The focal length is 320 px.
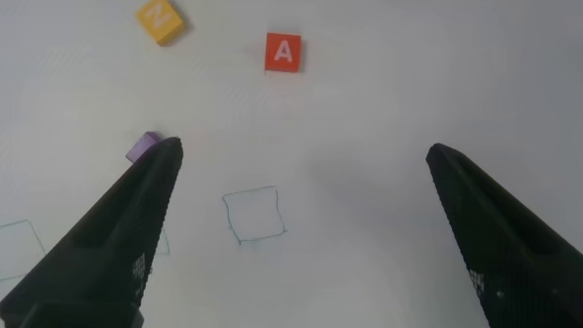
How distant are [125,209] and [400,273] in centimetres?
30.2

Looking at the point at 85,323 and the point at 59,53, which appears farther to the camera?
the point at 59,53

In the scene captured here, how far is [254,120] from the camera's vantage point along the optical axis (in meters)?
0.298

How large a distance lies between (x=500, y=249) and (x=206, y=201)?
25.3cm

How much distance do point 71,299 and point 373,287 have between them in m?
0.307

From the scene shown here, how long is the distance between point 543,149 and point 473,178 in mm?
299

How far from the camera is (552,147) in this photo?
0.331m

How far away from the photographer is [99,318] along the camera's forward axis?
0.061 meters

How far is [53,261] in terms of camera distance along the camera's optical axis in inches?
2.75

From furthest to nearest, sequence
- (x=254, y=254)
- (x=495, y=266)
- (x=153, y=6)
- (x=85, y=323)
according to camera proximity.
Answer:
(x=254, y=254)
(x=153, y=6)
(x=495, y=266)
(x=85, y=323)

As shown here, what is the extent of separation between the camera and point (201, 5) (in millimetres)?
283

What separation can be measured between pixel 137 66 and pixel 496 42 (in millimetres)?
338

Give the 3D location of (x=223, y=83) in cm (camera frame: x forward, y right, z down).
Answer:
(29.2, -6.2, -7.3)

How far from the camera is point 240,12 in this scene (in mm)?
288

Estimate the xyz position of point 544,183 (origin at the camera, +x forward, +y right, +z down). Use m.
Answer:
(0.334, 0.258, 0.020)

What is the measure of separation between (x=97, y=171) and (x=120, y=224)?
24.4 centimetres

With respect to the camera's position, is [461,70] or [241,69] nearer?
[241,69]

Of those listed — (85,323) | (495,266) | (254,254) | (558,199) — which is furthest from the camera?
(558,199)

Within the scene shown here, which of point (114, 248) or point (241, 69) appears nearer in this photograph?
point (114, 248)

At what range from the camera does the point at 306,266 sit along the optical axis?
12.45 inches

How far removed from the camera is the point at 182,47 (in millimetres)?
285

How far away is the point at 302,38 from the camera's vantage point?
0.970 feet

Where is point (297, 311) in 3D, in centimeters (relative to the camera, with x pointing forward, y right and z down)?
(31.9, 0.6, 14.7)
